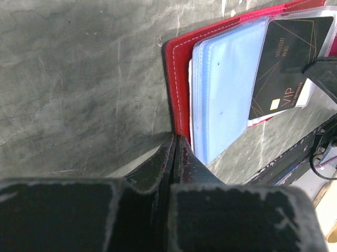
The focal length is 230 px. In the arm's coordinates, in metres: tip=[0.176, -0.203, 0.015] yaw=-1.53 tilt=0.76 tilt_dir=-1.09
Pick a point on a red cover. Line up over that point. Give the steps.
Red cover: pixel (179, 82)
Going straight down, the gripper lands at: (177, 133)
Gap right in the picture ≈ -0.001 m
Gap up in the picture ≈ 0.041 m
Picture right, in the arm's axes = (cos(yaw), sin(yaw)) = (cos(-1.53), sin(-1.53)) = (0.041, -0.999)
Picture up, in the arm's axes = (-sin(yaw), cos(yaw)) = (0.999, 0.041)
Move = gap right × picture right + gap up × picture up = -0.001 × (0.041, -0.999) + 0.041 × (0.999, 0.041) = (0.041, 0.003) m
Goal = tip + move = (0.176, -0.203) + (0.041, 0.003) = (0.217, -0.200) m
Length of the move = √(0.041² + 0.003²) = 0.041 m
Lined up before moving (within 0.02 m)? 0.041 ≥ 0.02, so no
